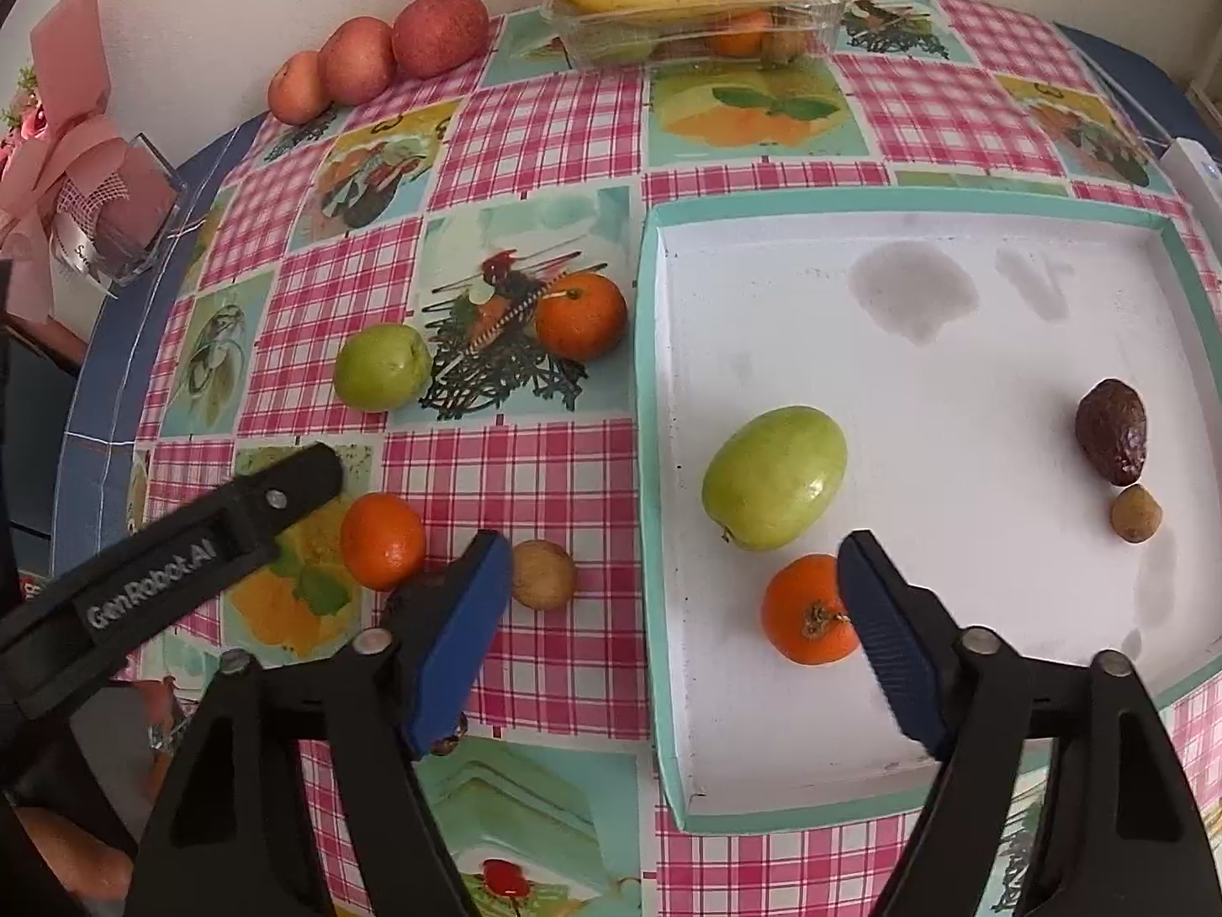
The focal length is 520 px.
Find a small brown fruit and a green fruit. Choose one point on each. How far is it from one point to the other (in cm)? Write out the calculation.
Small brown fruit: at (542, 574), depth: about 15.9 cm
Green fruit: at (773, 477), depth: about 14.5 cm
Gap in the image plane: about 7.9 cm
Depth gap = 15.9 - 14.5 = 1.4 cm
Total distance = sqrt(gap in the image plane^2 + depth gap^2) = sqrt(7.9^2 + 1.4^2) = 8.0 cm
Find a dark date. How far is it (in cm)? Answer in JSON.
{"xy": [1113, 430], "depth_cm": 14.3}
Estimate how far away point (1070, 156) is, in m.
0.211
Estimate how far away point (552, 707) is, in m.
0.162
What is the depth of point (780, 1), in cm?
20.3
